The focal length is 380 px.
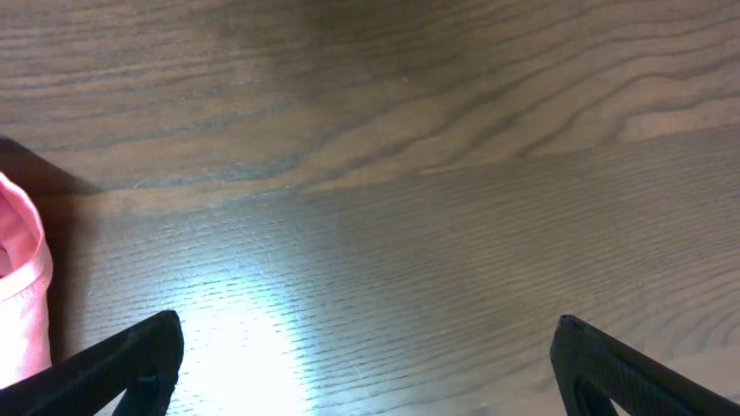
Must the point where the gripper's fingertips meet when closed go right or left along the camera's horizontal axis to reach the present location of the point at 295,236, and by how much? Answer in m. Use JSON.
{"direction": "left", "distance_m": 0.045}

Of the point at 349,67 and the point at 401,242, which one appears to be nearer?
the point at 349,67

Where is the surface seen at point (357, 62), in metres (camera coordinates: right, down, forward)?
(-0.005, -0.087, 0.228)

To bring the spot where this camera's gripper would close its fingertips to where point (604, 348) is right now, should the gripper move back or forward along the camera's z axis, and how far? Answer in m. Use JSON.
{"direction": "back", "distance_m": 0.018}

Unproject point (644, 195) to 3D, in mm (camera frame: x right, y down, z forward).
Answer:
(204, -8, 273)

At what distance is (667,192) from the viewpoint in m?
0.275

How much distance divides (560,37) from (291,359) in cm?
27.7

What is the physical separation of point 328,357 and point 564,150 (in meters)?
0.214

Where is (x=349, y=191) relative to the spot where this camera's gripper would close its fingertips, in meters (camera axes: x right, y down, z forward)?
(-0.010, -0.044, 0.144)

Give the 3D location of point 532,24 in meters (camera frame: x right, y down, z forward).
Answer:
(0.107, -0.117, 0.240)

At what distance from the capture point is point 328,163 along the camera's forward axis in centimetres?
23.4

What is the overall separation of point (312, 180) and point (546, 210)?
0.534 feet

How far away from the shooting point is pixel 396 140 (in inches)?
9.37

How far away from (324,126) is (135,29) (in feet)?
0.382

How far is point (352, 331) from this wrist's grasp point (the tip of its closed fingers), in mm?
165

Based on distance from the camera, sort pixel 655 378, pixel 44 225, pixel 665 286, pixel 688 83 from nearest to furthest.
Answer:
pixel 655 378, pixel 44 225, pixel 688 83, pixel 665 286

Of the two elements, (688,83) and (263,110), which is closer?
(263,110)

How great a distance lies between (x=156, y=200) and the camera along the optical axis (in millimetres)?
222

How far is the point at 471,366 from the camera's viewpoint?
0.271 m

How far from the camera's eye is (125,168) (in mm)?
217

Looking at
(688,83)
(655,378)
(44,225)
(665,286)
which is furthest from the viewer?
(665,286)

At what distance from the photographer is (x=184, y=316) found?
0.768 ft

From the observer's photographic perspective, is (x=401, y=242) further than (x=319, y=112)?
Yes

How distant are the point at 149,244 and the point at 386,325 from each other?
0.159m

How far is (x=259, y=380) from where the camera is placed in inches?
9.75

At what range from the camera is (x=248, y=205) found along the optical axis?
23.0cm

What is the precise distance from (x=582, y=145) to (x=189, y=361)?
29.9cm
